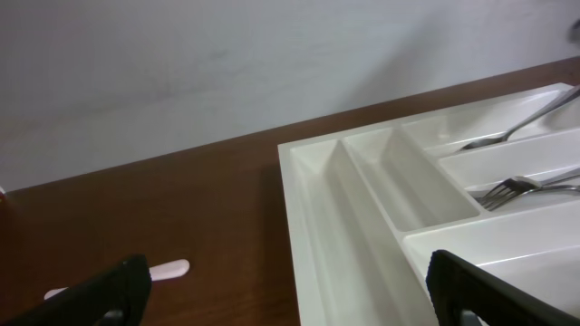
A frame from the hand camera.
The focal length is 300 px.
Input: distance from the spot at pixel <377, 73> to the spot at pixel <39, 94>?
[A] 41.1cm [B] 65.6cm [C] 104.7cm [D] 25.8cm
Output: [B]
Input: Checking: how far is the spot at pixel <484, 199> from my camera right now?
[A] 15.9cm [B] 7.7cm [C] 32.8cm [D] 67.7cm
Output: [C]
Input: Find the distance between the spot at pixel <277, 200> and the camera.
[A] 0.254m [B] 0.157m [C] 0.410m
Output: [C]
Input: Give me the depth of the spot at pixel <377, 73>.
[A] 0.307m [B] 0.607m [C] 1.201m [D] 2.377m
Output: [B]
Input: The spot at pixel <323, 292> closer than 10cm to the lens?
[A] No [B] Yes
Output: [A]
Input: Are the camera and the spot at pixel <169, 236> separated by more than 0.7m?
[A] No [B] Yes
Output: [A]
